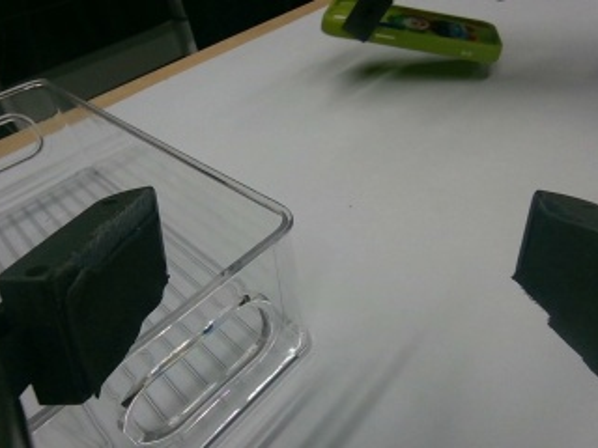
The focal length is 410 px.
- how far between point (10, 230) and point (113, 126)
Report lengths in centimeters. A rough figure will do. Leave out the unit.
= 12
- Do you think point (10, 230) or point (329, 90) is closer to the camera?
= point (10, 230)
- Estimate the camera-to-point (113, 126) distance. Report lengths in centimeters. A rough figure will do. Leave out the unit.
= 22
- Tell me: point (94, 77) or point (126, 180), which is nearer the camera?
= point (126, 180)
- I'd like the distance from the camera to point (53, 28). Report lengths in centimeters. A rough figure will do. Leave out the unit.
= 156
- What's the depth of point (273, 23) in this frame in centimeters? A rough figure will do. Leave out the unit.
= 63
